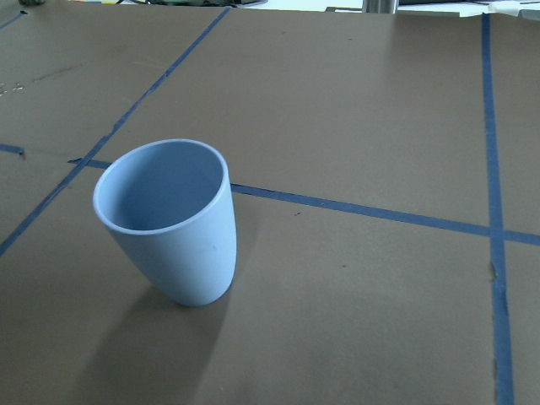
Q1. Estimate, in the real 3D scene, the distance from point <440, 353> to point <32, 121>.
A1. 50.9 centimetres

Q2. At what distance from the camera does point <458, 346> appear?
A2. 25.5 centimetres

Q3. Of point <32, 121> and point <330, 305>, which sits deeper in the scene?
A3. Point <32, 121>

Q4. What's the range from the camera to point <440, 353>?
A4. 25.3 centimetres

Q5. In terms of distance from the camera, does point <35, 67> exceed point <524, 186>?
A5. Yep

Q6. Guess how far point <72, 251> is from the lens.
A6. 33.7 centimetres

